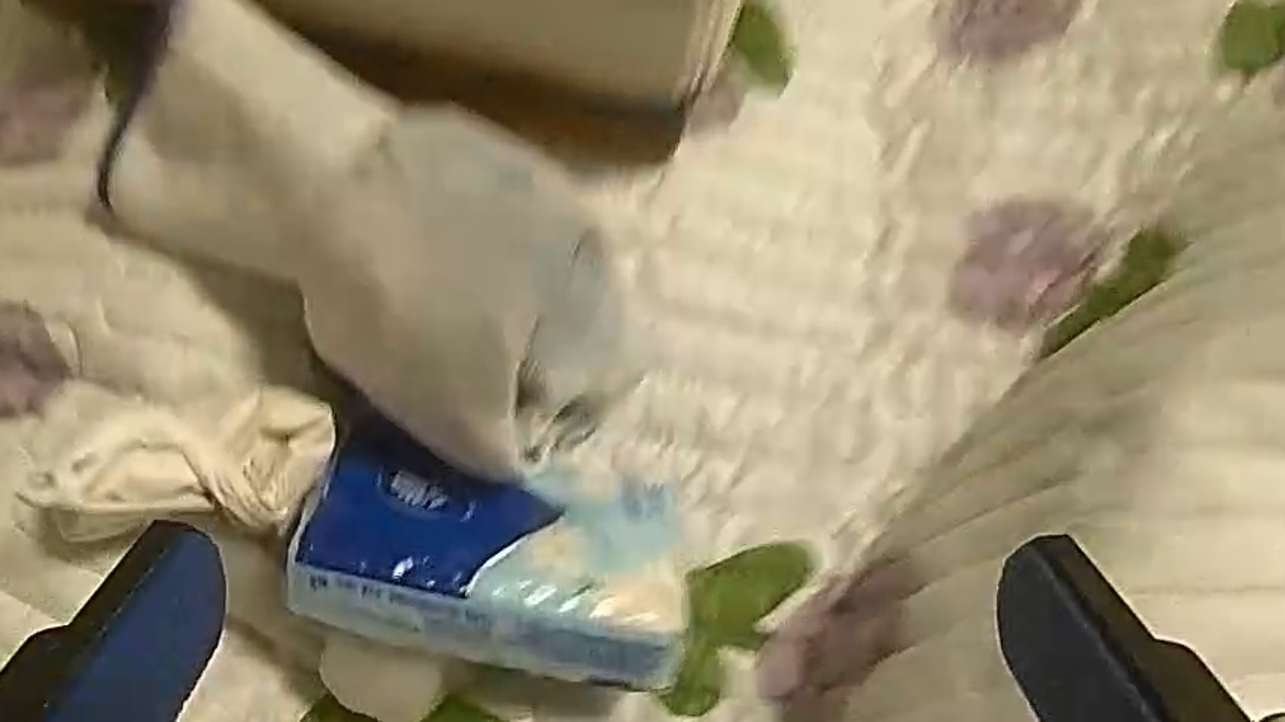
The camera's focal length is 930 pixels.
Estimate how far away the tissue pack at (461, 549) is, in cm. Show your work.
Real size ≈ 7.3 cm
Endpoints: (304, 512), (686, 604)
Apparent size = sqrt((686 - 304)^2 + (604 - 512)^2) = 393 px
Depth = focal length * real size / apparent size = 930 * 7.3 / 393 = 17.3 cm
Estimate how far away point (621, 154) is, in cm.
23.8
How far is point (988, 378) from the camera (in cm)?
22.2
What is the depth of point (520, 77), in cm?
21.8
